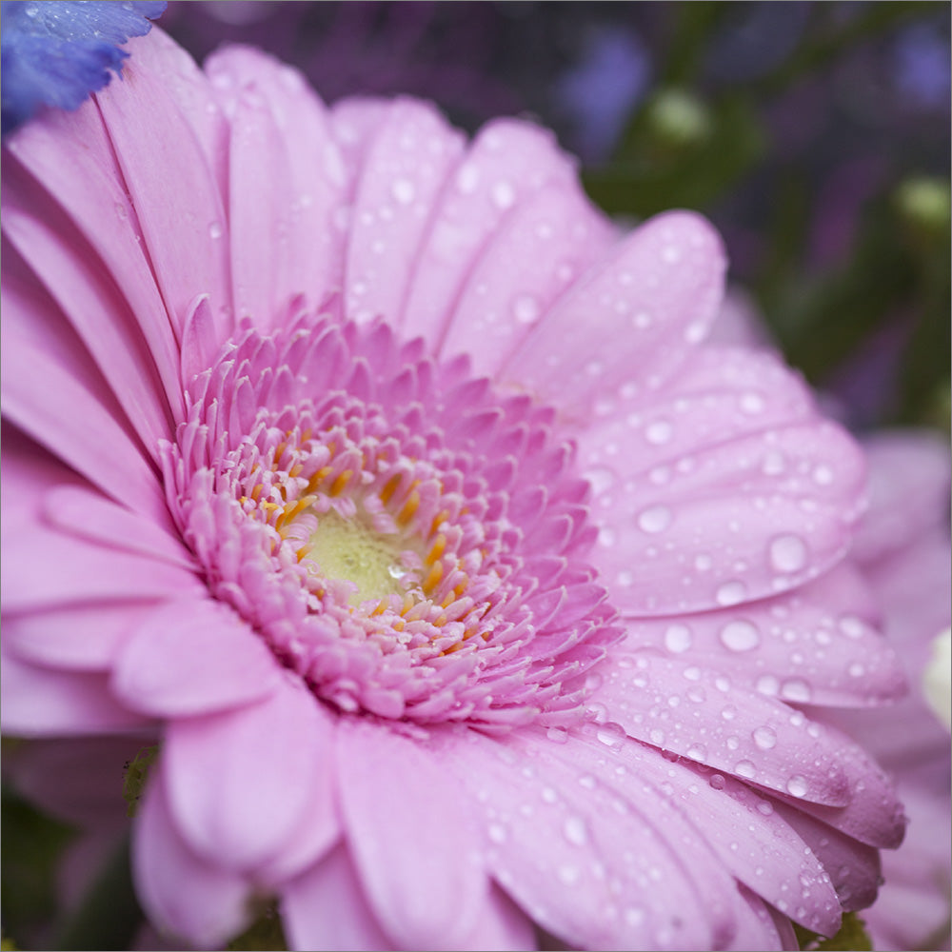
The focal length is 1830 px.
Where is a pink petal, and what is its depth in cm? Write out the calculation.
Pixel: (178, 210)
Endpoints: (130, 58), (220, 338)
Apparent size = sqrt((220 - 130)**2 + (338 - 58)**2) = 294 px
Actual size ~ 2.1 cm
Distance = focal length * actual size / apparent size = 1830 * 2.1 / 294 = 13.1 cm
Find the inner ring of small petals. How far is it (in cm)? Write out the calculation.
Pixel: (391, 528)
Endpoints: (201, 376), (582, 681)
Apparent size = sqrt((582 - 201)**2 + (681 - 376)**2) = 488 px
Actual size ~ 4.0 cm
Distance = focal length * actual size / apparent size = 1830 * 4.0 / 488 = 15.0 cm
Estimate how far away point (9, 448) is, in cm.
11.9
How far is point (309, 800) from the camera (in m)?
0.112
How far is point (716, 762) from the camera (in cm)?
13.3
